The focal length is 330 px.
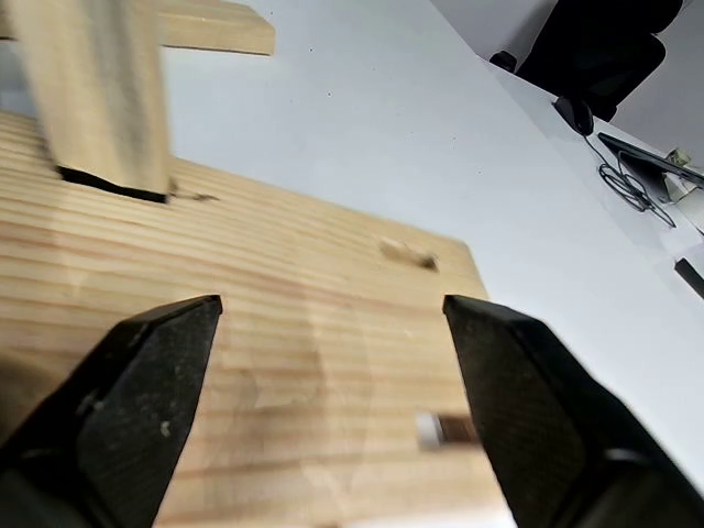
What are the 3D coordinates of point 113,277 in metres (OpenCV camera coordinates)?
(-0.075, -0.002, 0.109)

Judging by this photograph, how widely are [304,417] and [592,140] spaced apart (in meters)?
0.760

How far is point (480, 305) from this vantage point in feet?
0.283

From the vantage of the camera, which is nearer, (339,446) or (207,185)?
(339,446)

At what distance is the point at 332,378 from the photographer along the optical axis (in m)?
0.123

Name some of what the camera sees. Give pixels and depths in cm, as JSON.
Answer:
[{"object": "board", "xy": [285, 363], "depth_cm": 11.9}]

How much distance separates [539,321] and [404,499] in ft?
0.264

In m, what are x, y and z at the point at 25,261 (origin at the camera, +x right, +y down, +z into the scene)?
(-0.097, -0.007, 0.101)

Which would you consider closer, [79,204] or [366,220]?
[79,204]

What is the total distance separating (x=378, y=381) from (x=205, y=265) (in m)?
0.080

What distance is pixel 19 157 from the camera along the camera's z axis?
114 mm

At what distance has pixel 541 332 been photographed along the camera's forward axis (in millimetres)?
67

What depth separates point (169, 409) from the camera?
7.2cm

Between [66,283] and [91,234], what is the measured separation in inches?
0.76

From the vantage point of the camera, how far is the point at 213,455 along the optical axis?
95 mm

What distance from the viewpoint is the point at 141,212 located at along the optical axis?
124mm

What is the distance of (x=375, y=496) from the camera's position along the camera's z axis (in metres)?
0.109
